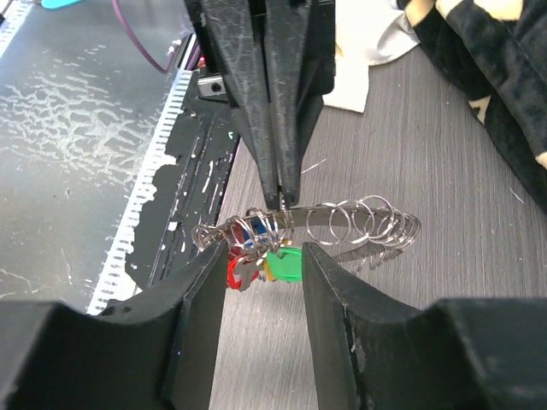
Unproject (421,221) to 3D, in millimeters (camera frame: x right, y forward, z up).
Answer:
(194, 424, -16)

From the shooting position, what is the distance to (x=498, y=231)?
0.411 metres

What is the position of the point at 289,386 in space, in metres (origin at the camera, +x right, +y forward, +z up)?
(0.023, 0.368, -0.196)

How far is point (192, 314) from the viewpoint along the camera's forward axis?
0.081 m

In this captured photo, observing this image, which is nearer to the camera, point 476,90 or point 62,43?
point 476,90

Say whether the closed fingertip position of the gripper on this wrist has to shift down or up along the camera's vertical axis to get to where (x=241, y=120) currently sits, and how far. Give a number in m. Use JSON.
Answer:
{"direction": "up", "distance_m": 0.067}

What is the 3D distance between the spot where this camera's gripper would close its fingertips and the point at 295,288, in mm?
271

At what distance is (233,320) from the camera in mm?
399

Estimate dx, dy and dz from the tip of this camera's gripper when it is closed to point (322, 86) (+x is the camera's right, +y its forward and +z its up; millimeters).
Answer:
(32, 37, 86)

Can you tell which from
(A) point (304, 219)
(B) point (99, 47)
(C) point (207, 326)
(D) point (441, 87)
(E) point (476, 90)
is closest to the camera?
(C) point (207, 326)

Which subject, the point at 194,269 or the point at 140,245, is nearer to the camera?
the point at 194,269

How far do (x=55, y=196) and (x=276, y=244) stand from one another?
437mm

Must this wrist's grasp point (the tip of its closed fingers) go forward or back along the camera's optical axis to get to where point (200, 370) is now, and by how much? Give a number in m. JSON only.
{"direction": "back", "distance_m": 0.058}

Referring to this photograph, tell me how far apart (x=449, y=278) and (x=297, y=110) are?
13.59 inches

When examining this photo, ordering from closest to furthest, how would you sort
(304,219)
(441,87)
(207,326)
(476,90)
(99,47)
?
(207,326), (304,219), (476,90), (441,87), (99,47)

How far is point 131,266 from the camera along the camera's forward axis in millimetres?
431

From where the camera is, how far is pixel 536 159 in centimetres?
38.0

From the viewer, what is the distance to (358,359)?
0.060 m

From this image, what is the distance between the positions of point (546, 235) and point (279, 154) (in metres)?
0.429

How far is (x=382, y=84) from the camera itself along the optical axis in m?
0.506

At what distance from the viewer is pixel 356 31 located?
49.3cm

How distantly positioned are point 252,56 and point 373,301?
105 mm

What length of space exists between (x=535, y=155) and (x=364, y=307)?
385 mm

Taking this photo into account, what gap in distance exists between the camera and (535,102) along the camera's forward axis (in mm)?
345

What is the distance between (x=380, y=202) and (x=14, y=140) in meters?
0.561

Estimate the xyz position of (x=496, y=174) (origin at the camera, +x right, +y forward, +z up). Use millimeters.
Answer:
(300, 439, 45)

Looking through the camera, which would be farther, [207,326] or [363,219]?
[363,219]
